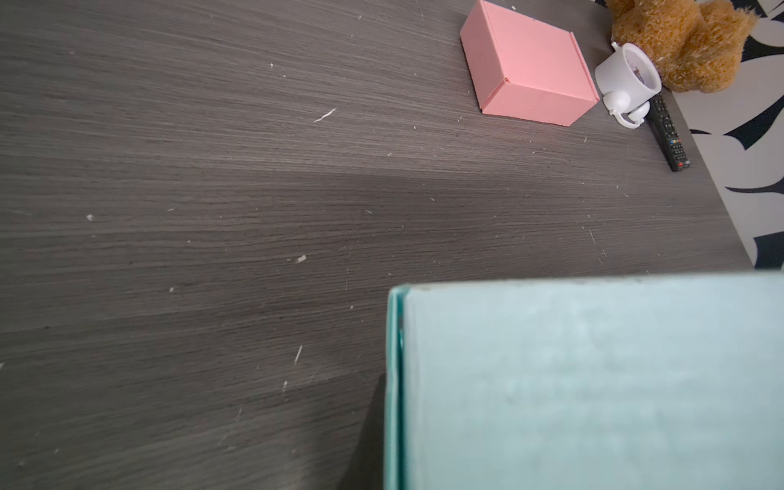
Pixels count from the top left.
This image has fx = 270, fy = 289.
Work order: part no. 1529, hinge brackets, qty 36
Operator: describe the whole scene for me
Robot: A dark grey wood-grain surface with light scuffs and specks fills most of the view, with a pale mint box very close to the camera at the lower right. Toward the upper right there's a pink box, a white cup-like item, a black remote and something brown and fluffy. A black and white patterned surface shows along the right edge.
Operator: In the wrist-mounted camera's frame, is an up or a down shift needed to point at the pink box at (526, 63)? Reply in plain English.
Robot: For the fingers to point right at the pink box at (526, 63), the wrist-cam view says move up.
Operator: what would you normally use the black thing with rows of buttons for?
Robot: Controlling a TV or similar device
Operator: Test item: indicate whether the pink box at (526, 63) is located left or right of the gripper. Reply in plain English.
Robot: Relative to the end effector, the pink box at (526, 63) falls on the right.
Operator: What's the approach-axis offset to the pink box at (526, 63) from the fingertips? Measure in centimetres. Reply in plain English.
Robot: The approach-axis offset between the TCP and the pink box at (526, 63) is 27.8 cm.
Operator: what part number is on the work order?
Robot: 1529
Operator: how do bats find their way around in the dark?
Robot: Most bats use echolocation, making high-pitched calls and listening for the echoes.
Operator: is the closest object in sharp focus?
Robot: No, it's a bit blurry
